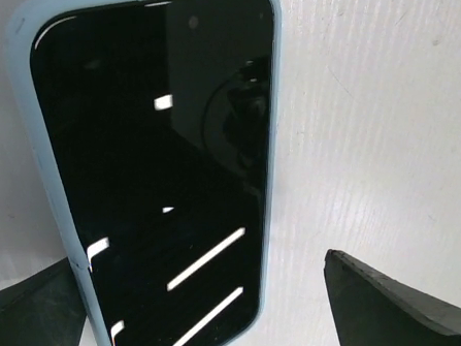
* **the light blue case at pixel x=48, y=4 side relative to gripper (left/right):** left
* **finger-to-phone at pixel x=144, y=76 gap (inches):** 2.8
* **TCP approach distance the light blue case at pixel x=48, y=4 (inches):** 0.3
